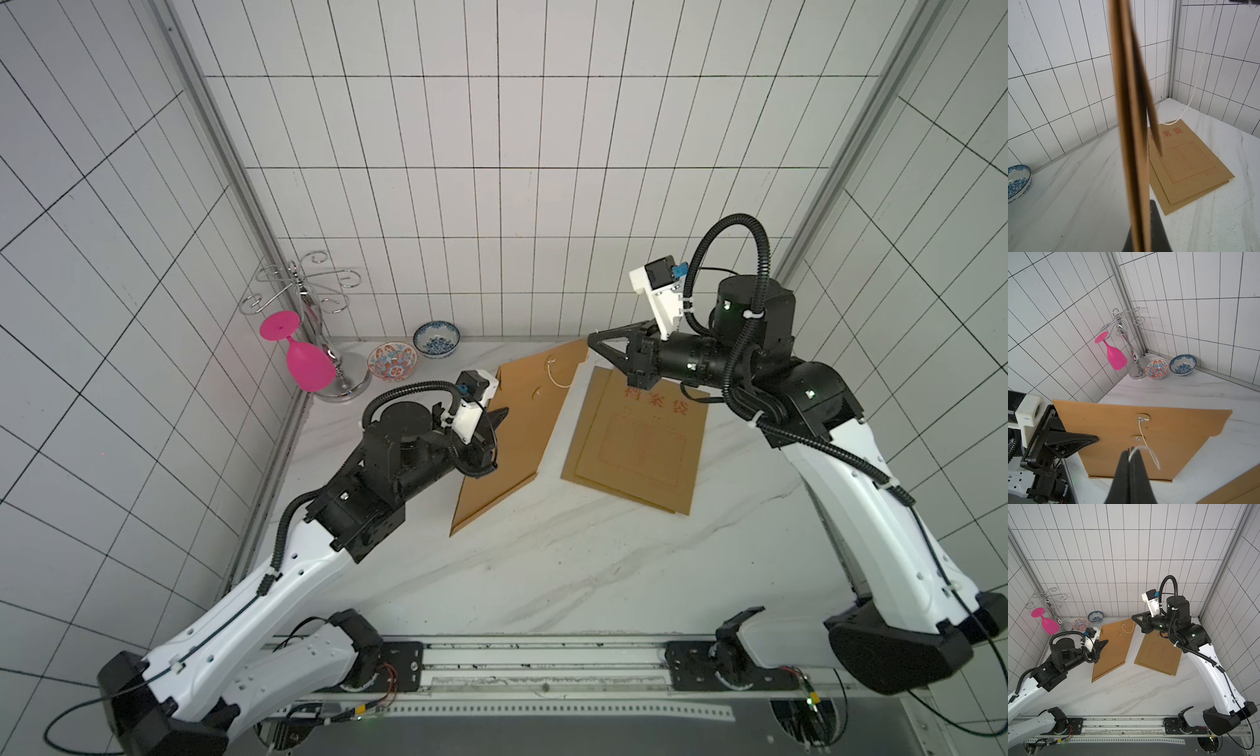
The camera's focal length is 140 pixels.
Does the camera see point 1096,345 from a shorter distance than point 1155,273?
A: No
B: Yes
A
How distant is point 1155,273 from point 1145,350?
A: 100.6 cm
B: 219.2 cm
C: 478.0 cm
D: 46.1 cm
D
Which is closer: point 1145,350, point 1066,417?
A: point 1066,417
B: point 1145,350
A
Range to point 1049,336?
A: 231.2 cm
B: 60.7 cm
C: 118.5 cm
B
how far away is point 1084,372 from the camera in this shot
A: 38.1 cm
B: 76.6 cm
B
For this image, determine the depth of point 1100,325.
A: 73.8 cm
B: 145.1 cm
A
